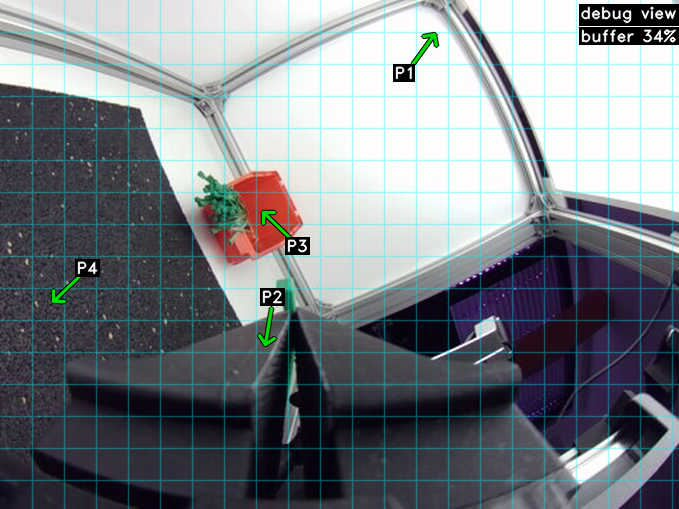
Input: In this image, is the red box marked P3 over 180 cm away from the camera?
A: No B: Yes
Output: A: No
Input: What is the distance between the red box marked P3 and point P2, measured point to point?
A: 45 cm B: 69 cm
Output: B: 69 cm
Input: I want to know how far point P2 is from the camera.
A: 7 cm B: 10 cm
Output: A: 7 cm
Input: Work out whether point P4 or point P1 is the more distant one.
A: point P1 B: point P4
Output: A: point P1
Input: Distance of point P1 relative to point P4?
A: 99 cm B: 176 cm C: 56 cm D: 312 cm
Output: A: 99 cm
